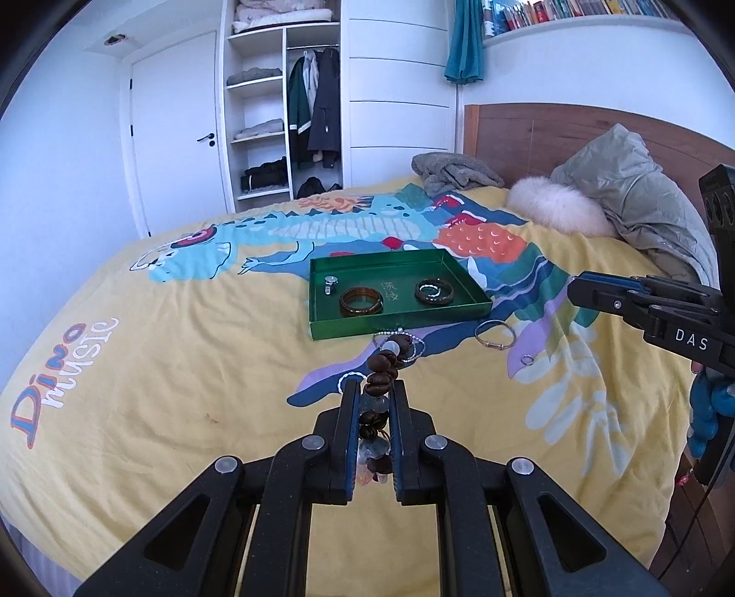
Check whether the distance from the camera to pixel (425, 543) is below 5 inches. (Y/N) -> N
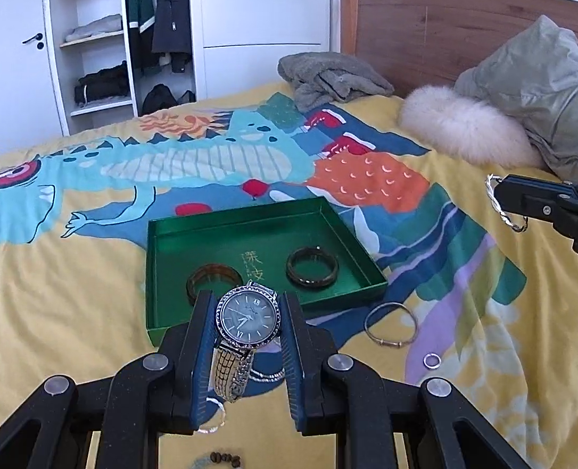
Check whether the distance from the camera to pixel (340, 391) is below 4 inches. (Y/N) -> Y
